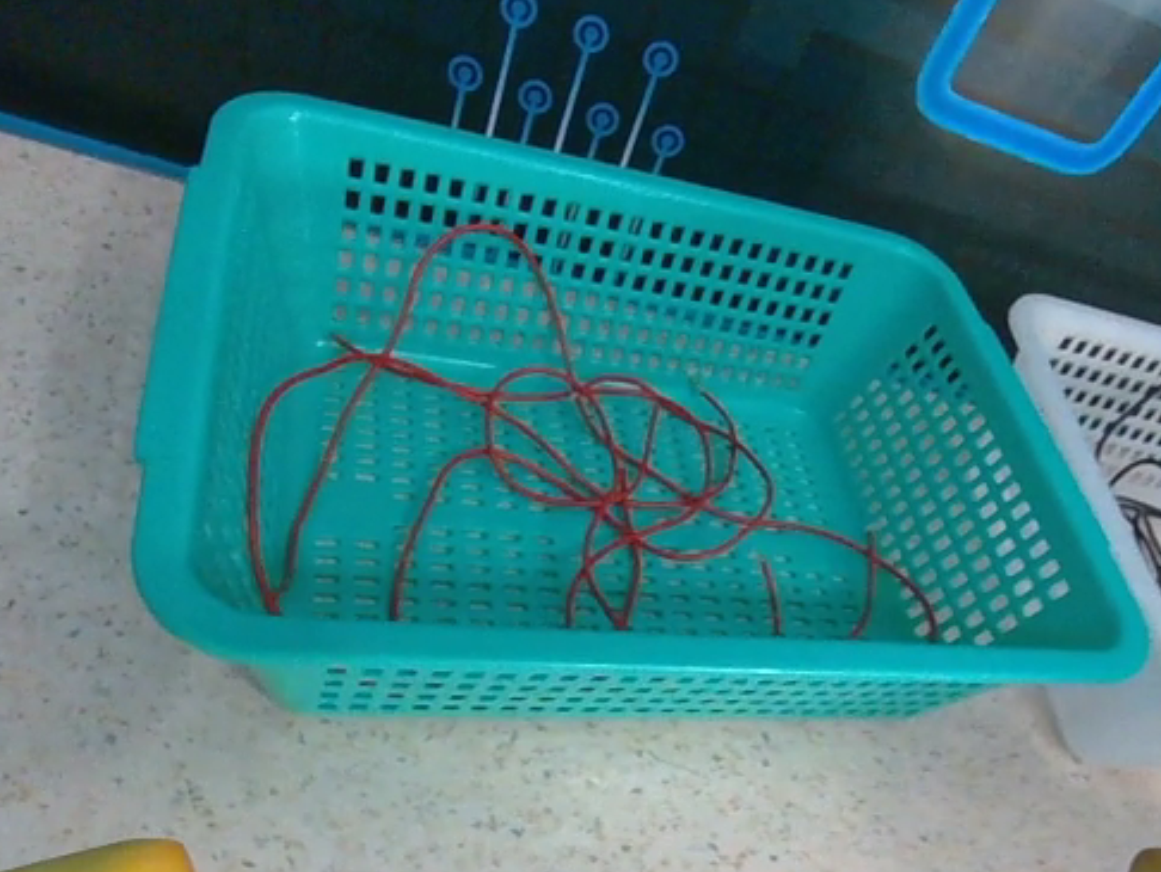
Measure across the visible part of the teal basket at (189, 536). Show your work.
Physical size ≈ 35.7 cm
Edge pixels: (148, 372), (1122, 571)
Apparent size = √((1122 - 148)² + (571 - 372)²) = 994 px
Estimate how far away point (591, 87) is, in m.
0.477
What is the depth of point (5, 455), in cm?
35.2
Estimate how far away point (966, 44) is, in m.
0.465
